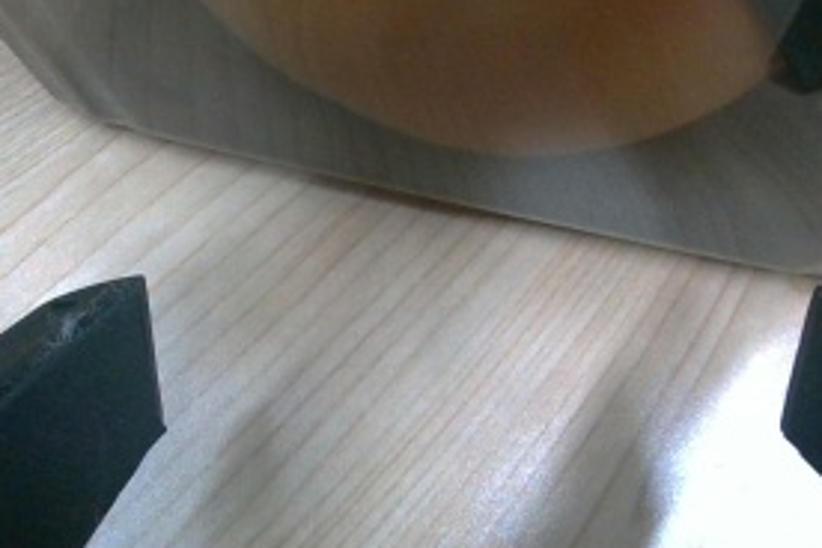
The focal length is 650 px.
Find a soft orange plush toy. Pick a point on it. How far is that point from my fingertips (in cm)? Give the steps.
Where the fingertips would meet: pixel (466, 326), depth ≈ 11.4 cm
Soft orange plush toy: pixel (519, 40), depth ≈ 8.0 cm
Forward = object depth - fingertip depth = 8.0 - 11.4 = -3.4 cm
Right of the fingertips ≈ 0.4 cm
Down from the fingertips ≈ -3.8 cm
Total distance = √(forward² + right² + down²) = √((-3.4)² + 0.4² + (-3.8)²) = 5.1 cm
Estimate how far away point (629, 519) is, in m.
0.11
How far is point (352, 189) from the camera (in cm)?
13.6
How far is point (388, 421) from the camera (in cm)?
11.7
